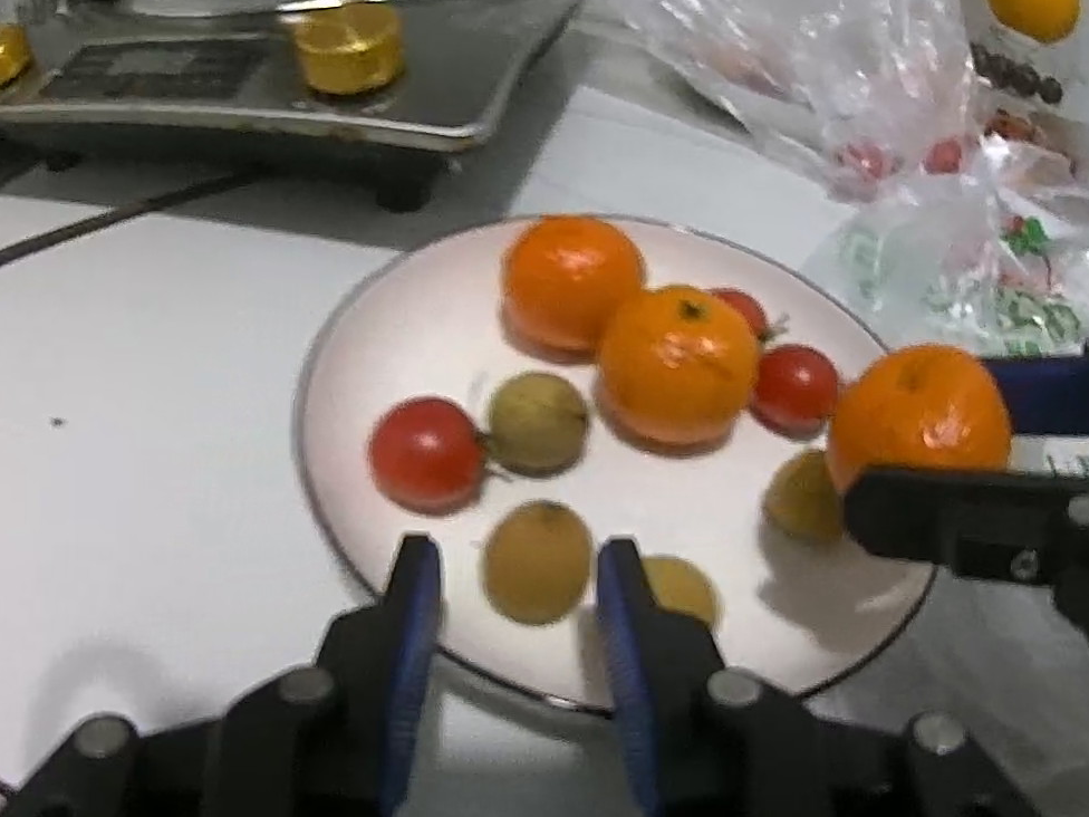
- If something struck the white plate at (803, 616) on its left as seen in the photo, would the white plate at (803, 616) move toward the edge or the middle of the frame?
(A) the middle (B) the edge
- B
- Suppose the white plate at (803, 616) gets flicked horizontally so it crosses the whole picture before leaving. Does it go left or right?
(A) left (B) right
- A
